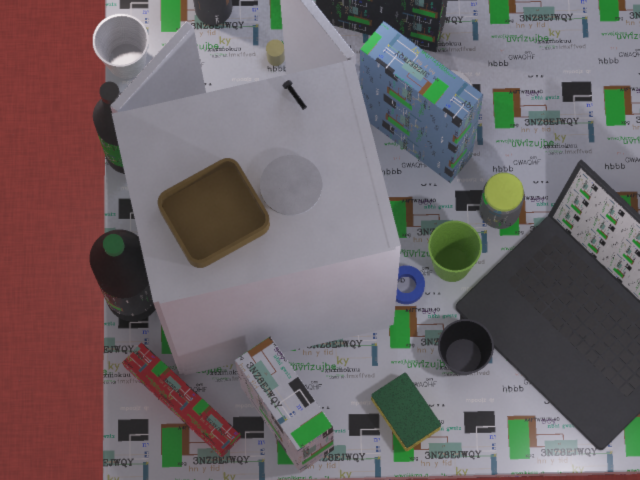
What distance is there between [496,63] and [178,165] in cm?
75.4

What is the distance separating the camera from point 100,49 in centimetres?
351.8

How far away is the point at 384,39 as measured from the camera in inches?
127.98

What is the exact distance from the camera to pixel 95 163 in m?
4.32

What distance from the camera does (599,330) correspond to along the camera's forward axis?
3431 mm

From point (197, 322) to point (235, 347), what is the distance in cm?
21.8

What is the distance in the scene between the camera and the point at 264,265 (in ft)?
9.79

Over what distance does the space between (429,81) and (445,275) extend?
34.5cm

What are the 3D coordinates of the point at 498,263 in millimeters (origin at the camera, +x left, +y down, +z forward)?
(-286, 38, 3464)

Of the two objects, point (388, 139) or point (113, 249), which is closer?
point (113, 249)

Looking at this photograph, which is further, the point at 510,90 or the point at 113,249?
the point at 510,90

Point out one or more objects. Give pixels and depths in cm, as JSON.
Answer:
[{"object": "coaster", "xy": [291, 185], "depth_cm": 301.0}, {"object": "tray", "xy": [213, 212], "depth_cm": 300.2}]

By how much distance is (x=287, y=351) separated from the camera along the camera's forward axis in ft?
11.29

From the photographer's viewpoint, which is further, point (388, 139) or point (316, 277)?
point (388, 139)

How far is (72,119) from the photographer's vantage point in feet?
14.26

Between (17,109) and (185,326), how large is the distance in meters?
1.35

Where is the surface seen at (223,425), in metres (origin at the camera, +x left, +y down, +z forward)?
(0.151, 0.290, 3.373)

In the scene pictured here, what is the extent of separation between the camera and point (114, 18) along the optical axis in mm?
3499
